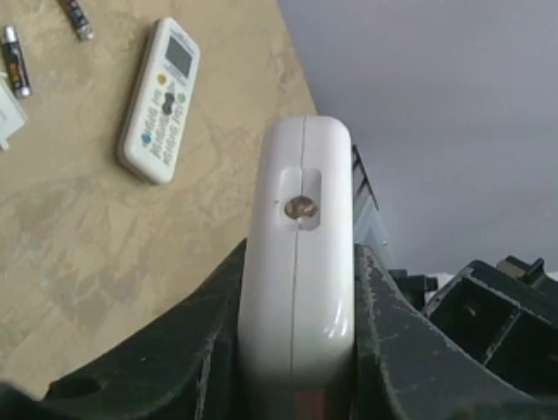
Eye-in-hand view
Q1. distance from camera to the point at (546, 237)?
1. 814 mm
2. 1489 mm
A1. 1. 814 mm

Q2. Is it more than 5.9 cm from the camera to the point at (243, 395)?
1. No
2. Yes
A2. 2. Yes

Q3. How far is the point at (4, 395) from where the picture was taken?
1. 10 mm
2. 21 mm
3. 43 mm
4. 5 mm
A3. 3. 43 mm

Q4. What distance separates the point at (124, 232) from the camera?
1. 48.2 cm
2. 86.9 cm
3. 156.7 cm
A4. 1. 48.2 cm

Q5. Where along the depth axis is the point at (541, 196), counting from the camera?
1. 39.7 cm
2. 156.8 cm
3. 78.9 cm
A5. 3. 78.9 cm

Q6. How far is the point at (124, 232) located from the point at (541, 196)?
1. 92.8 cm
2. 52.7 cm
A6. 2. 52.7 cm

